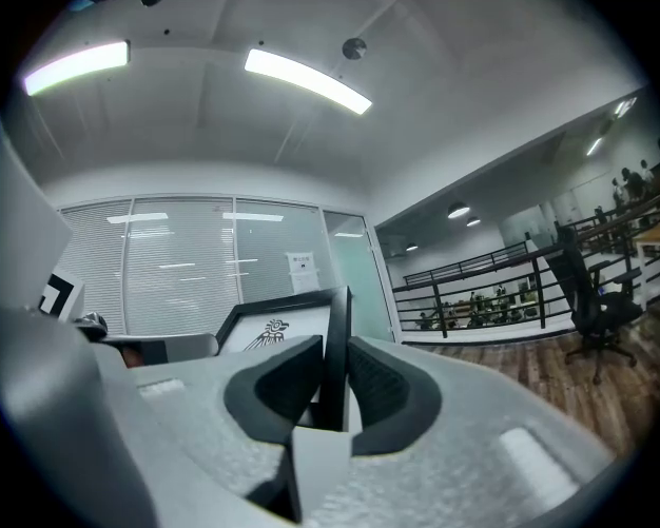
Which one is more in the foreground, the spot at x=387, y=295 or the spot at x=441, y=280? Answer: The spot at x=441, y=280.
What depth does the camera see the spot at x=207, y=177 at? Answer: 148 cm.
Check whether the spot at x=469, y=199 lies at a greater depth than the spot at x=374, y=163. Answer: Yes.
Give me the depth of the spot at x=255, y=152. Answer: 190 cm.
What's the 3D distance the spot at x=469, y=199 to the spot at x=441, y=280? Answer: 453 cm.
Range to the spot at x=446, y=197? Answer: 427 cm.
